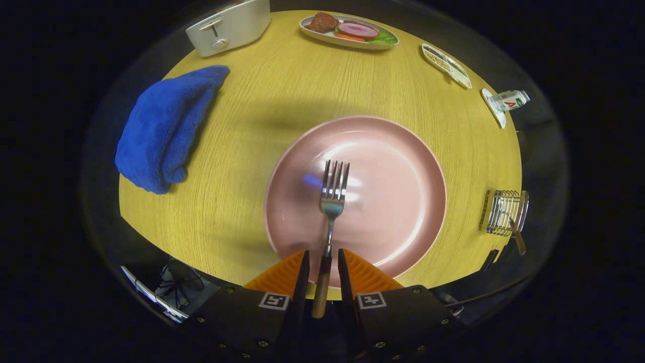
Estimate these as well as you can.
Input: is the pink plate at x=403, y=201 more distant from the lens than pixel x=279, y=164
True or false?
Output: true
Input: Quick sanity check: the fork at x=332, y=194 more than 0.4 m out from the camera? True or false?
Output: false
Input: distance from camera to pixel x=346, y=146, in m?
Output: ~0.173 m
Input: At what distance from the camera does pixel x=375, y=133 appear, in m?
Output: ~0.168 m
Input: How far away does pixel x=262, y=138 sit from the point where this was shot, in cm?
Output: ~17.2 cm
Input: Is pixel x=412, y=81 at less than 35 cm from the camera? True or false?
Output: true
